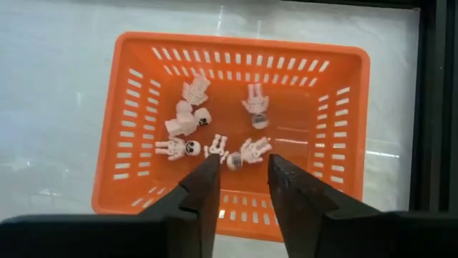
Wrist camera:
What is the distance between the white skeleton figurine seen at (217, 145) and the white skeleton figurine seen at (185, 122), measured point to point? Close to 30 mm.
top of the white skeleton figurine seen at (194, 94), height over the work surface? Its top is 15 mm up.
